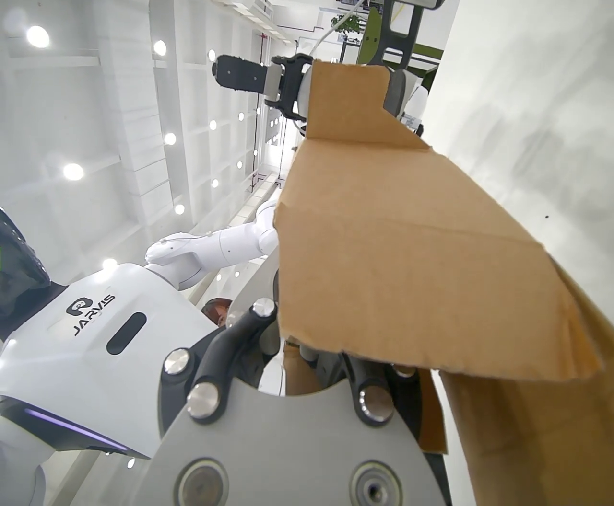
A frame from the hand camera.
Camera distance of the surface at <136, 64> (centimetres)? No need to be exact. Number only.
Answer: 344
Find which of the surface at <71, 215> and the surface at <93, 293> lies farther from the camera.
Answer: surface at <71, 215>
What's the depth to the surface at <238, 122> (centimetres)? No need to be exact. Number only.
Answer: 585
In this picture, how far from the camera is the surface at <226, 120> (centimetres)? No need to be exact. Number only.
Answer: 541
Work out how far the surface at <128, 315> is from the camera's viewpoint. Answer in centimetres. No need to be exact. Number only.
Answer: 34
